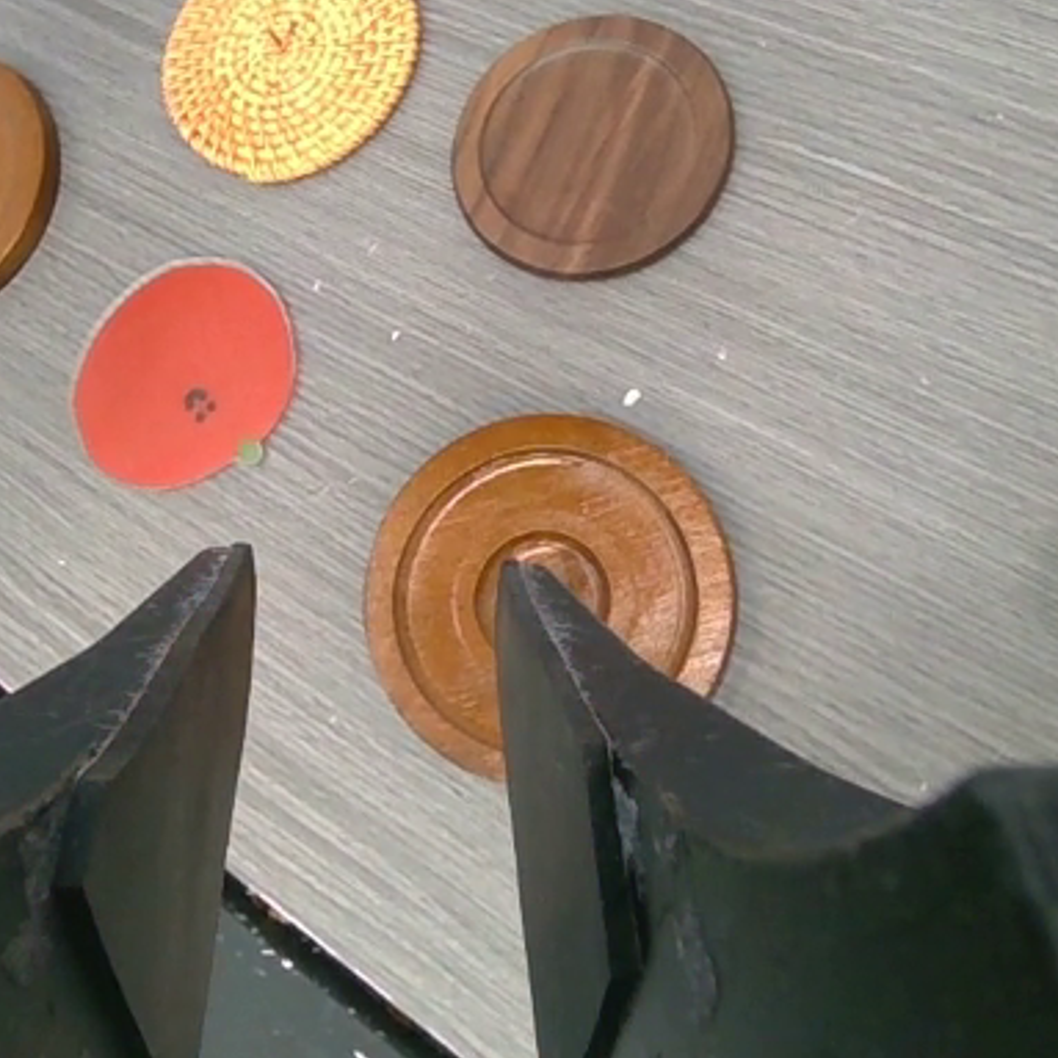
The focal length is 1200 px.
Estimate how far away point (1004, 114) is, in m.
0.35
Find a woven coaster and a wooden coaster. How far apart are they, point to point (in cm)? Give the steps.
Woven coaster: pixel (296, 37), depth ~ 42.5 cm
Wooden coaster: pixel (556, 493), depth ~ 35.6 cm
Offset in the image plane ~ 18.0 cm
Depth offset = 42.5 - 35.6 = 6.9 cm
Total distance = sqrt(offset in the image plane**2 + depth offset**2) = sqrt(18.0**2 + 6.9**2) = 19.3 cm
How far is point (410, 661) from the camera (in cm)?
36.1
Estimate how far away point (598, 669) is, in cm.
10.2
